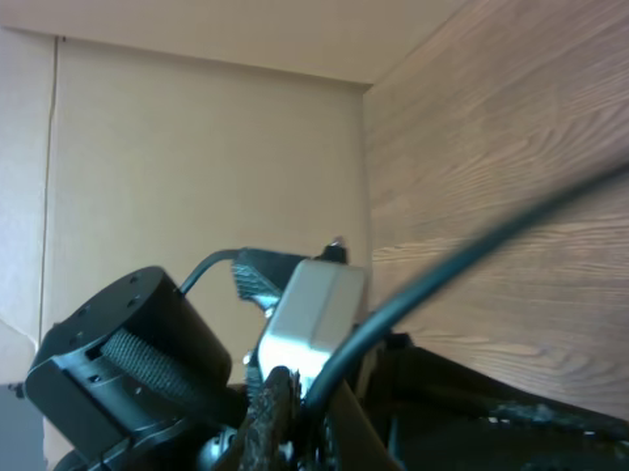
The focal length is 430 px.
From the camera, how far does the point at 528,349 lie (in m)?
0.578

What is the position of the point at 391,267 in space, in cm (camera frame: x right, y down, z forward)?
(16.6, 6.9, 91.8)

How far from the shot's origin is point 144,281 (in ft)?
0.631

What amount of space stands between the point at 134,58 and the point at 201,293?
0.508 m

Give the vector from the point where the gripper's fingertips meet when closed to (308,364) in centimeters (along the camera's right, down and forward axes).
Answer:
(-0.2, 0.1, 2.1)

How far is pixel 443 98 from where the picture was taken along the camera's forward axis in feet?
2.434

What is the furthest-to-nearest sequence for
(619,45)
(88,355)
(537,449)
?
(619,45) → (88,355) → (537,449)

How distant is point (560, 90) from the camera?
0.525 m

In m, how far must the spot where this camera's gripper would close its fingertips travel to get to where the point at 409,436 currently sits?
0.070

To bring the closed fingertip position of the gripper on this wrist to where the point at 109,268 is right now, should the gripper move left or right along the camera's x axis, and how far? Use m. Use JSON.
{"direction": "left", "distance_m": 0.399}

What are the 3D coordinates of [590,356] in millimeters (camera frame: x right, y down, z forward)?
(324, 142, 493)

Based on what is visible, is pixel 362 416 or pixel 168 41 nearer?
pixel 362 416

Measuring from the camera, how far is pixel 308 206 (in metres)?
0.976

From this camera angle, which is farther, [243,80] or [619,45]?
[243,80]

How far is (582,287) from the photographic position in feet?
1.648

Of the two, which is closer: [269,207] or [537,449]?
[537,449]

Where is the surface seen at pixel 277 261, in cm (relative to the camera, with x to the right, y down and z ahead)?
(-1.3, 0.9, 15.4)

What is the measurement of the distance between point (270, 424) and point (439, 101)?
0.772 m

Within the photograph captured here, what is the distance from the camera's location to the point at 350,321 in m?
0.121

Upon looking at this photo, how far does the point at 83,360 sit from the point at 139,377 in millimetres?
22

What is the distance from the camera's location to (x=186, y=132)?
0.899 meters

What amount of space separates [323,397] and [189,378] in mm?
116

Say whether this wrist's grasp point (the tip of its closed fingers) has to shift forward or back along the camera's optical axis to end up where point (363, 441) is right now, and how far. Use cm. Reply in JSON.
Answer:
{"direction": "back", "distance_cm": 3.2}

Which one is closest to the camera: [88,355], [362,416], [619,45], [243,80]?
[362,416]

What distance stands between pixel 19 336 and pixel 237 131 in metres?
0.577

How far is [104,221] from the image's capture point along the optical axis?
0.832 meters

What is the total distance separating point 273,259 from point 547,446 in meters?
0.111
